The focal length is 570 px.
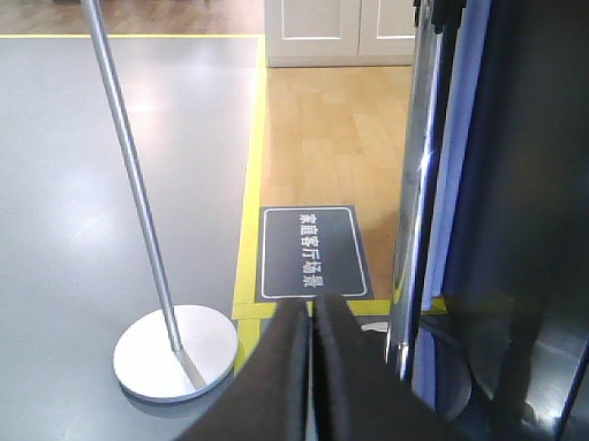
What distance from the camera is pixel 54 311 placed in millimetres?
1500

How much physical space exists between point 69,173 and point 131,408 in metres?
1.13

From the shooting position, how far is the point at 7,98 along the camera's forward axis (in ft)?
8.93

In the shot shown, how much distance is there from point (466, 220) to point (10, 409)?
1.04m

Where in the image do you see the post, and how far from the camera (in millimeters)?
[423,169], 929 millimeters

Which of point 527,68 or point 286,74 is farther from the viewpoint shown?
point 286,74

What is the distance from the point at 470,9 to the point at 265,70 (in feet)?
6.71

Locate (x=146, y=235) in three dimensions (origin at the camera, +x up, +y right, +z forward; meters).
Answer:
(-0.029, -0.284, 1.119)

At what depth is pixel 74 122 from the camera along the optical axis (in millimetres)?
2466

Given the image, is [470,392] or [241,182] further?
[241,182]

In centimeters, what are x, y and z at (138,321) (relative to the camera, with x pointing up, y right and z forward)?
(-24.0, -36.8, 139.0)

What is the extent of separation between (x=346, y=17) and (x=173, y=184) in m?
1.46

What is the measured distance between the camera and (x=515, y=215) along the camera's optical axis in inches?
37.98

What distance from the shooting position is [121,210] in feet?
6.18

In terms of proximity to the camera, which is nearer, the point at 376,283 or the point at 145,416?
the point at 145,416

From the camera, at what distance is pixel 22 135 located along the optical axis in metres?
2.38

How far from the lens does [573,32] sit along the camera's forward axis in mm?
749

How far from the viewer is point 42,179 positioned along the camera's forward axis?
207.5 cm
